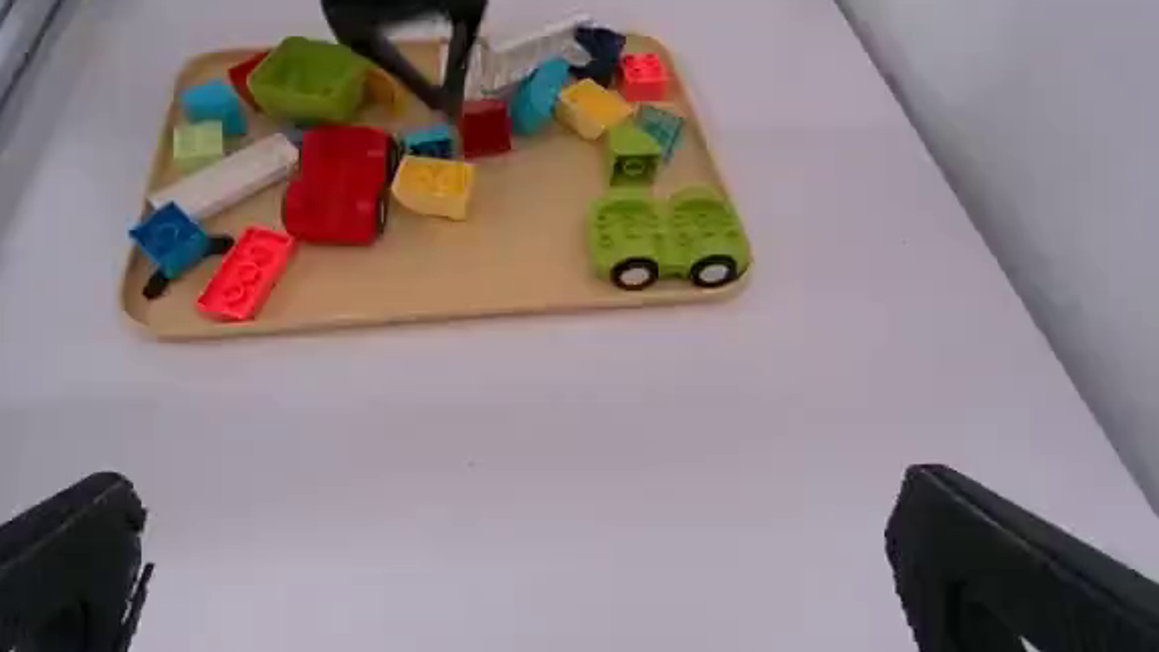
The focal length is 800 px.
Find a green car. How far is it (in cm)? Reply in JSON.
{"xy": [645, 239], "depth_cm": 47.5}
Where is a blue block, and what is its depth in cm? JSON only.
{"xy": [170, 235], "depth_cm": 46.5}
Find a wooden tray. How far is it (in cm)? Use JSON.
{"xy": [515, 259], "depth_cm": 49.6}
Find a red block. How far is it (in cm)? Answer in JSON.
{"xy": [245, 275], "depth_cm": 46.2}
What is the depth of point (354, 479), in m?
0.398
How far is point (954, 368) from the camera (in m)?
0.457
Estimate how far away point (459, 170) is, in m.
0.515
